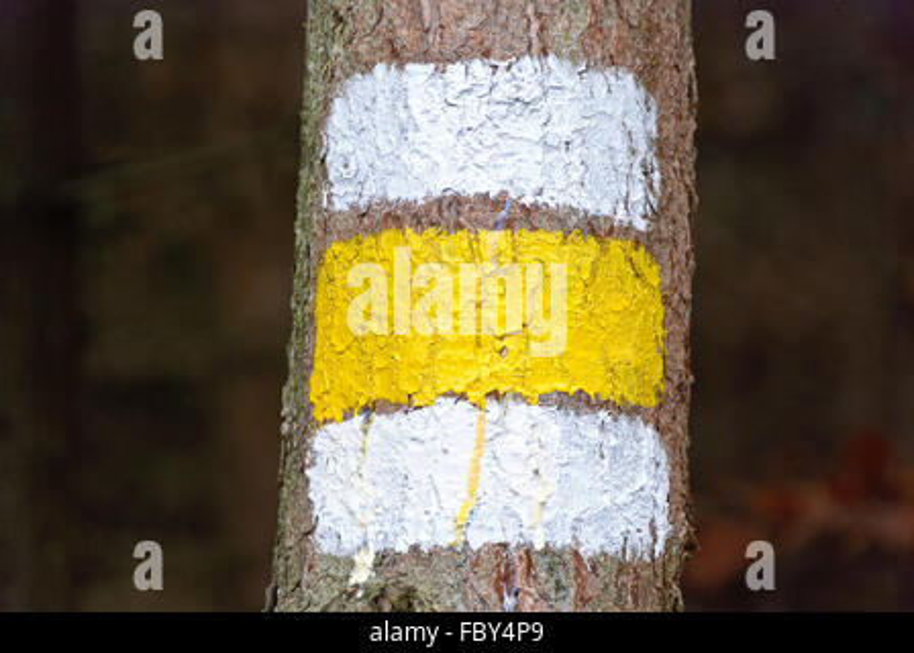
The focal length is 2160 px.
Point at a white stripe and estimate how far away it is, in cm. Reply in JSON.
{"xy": [513, 488], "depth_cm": 45.1}
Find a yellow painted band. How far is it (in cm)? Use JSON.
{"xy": [486, 319], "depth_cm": 45.3}
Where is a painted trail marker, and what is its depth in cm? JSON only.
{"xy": [490, 319], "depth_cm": 45.3}
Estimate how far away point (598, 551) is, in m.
0.458
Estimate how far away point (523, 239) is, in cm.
45.8
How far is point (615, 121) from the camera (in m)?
0.468
